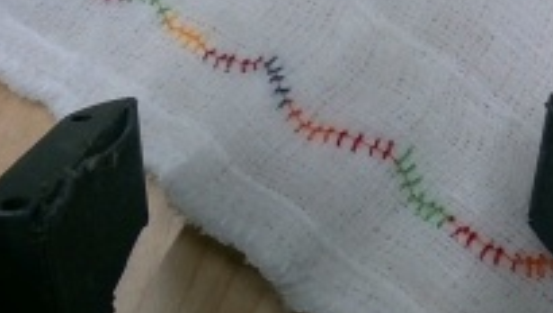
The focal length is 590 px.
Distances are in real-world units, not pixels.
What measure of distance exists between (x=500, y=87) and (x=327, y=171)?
3.5 cm

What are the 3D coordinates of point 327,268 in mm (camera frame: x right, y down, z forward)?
(9, 20, 104)

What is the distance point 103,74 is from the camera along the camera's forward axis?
0.124 m

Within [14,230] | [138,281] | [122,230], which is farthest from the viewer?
[138,281]

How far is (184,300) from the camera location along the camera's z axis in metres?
0.106

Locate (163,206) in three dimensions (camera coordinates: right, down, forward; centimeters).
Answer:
(-2.2, 1.0, 11.3)

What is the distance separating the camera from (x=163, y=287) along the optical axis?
10.8cm

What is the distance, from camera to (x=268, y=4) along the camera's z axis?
0.407 feet

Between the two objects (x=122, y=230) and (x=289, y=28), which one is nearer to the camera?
(x=122, y=230)

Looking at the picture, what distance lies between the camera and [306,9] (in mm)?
122

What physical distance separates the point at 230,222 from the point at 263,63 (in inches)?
1.31

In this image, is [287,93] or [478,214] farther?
[287,93]

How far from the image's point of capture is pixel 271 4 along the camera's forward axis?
12.4 centimetres

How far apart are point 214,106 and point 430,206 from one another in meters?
0.047

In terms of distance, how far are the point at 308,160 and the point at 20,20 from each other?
74mm

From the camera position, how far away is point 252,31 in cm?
12.2

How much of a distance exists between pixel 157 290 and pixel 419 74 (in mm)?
65

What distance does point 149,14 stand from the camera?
12.7cm

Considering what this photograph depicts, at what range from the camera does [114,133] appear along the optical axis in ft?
0.290

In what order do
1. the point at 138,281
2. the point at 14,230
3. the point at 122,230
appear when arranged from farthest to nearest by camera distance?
the point at 138,281 > the point at 122,230 > the point at 14,230

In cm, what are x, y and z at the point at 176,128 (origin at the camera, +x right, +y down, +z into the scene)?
(-2.0, -0.6, 11.8)

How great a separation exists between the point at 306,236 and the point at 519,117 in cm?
4.2
